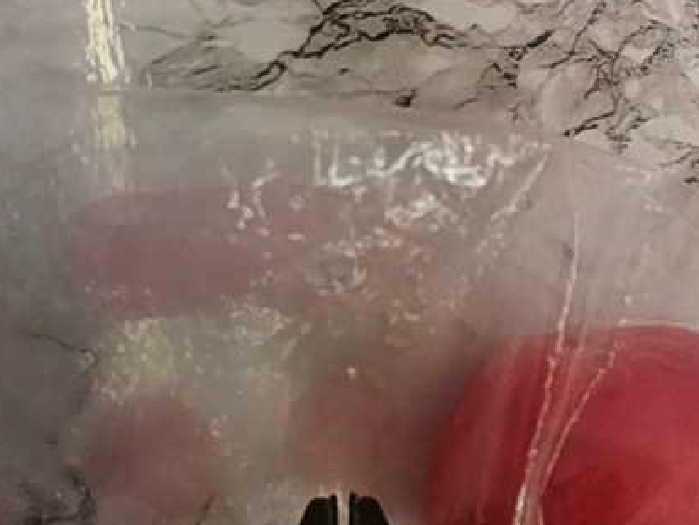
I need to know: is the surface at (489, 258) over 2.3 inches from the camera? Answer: Yep.
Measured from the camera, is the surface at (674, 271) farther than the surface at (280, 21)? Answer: Yep.
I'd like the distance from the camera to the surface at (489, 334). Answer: 5.3 inches.
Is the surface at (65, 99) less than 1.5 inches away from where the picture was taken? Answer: Nope.
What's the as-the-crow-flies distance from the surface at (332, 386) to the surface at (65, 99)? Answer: 3.0 inches.
